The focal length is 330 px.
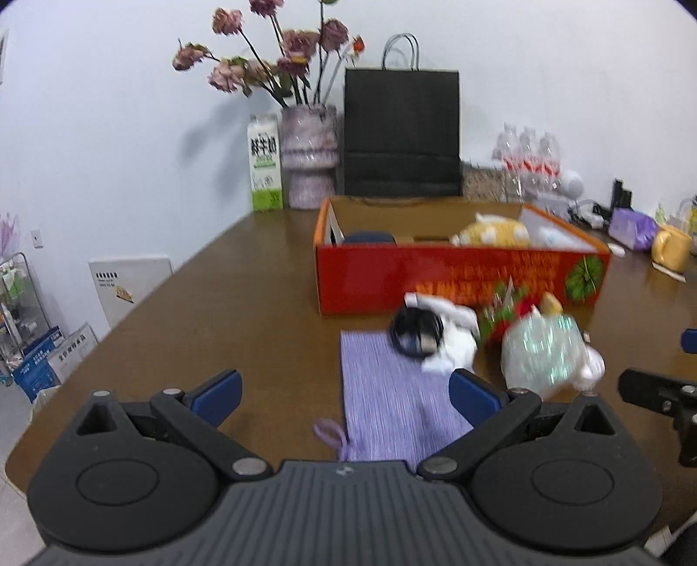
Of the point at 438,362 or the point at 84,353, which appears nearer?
the point at 438,362

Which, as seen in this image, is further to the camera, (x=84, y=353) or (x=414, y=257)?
(x=84, y=353)

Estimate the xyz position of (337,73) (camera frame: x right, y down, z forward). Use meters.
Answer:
(-0.021, -0.535, 0.671)

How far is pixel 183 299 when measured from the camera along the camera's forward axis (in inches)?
13.97

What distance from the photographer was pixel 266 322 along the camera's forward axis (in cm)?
30.8

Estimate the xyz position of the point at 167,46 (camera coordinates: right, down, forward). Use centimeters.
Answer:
(-52.2, -71.6, 63.9)

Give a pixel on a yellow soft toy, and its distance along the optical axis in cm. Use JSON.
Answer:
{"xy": [492, 233], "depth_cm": 38.6}

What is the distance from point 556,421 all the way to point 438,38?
874mm

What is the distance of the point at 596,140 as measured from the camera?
2.165ft

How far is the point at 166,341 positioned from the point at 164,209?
2.539 feet

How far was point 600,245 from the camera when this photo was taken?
0.963 feet

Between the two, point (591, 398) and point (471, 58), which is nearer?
point (591, 398)

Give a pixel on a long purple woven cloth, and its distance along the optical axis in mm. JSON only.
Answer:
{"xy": [384, 392], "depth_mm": 204}

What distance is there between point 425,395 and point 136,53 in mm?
1154

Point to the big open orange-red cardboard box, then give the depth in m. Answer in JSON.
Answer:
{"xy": [458, 279], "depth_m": 0.288}

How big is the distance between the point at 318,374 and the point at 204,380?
9.2 cm

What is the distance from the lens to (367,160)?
674 millimetres

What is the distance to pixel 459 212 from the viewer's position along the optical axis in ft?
1.601

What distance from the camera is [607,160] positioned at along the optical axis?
67.9 centimetres

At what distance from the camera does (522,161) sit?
2.257 feet
